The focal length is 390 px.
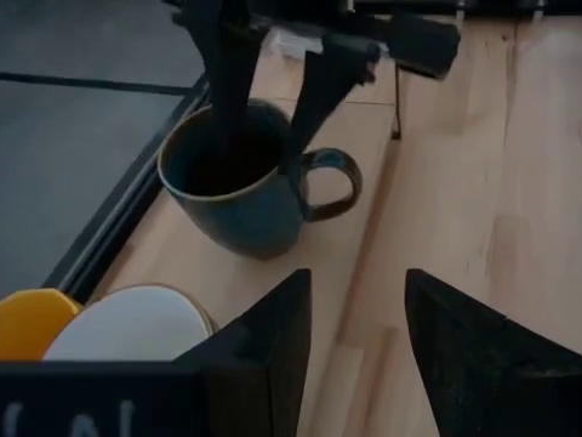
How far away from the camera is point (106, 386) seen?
36mm

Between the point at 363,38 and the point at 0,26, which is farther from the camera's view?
the point at 0,26

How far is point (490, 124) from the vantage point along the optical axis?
1.463 ft

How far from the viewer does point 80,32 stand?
302.5 cm

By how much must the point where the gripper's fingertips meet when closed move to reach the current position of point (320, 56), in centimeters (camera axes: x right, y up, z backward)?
(-0.5, 10.3, -9.2)

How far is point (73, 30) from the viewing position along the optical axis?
306.2cm

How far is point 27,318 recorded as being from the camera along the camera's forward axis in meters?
0.278

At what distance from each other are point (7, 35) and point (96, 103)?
1.512 metres

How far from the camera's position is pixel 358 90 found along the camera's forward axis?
533 mm

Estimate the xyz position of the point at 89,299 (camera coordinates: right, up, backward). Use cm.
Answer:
(-20.4, -8.2, -41.7)

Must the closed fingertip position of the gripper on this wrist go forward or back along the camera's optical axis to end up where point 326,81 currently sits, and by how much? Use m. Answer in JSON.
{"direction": "forward", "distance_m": 0.096}

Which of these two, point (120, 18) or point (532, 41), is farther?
point (120, 18)

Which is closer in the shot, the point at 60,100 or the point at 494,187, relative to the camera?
the point at 494,187

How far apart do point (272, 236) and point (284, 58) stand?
1.350ft

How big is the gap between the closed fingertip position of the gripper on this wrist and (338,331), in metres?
0.251

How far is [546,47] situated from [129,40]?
9.480ft

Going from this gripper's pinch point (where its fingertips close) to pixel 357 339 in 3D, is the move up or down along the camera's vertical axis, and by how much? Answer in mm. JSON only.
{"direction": "down", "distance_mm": 85}

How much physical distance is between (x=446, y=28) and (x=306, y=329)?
0.157 m

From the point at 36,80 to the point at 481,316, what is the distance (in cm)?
325.7

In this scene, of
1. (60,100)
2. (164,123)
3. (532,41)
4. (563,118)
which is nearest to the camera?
(563,118)

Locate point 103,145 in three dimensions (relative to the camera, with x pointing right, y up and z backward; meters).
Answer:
(-0.972, 0.383, -2.149)

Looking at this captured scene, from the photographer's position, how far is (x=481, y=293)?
1.094 ft

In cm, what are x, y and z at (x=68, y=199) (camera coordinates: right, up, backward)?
(-104.2, 8.7, -194.9)

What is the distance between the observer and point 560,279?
0.323 meters

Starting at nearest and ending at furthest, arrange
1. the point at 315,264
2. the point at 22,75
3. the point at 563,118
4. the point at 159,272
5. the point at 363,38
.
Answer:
1. the point at 363,38
2. the point at 315,264
3. the point at 159,272
4. the point at 563,118
5. the point at 22,75

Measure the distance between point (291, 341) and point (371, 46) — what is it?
0.537 ft

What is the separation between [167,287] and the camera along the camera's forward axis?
0.215 m
